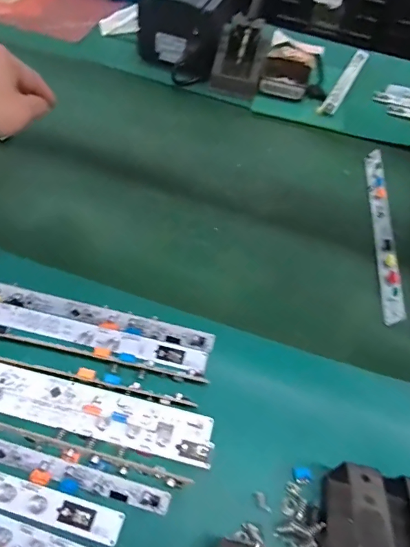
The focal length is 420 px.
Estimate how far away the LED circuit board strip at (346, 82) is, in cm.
76.0
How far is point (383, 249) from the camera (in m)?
0.516
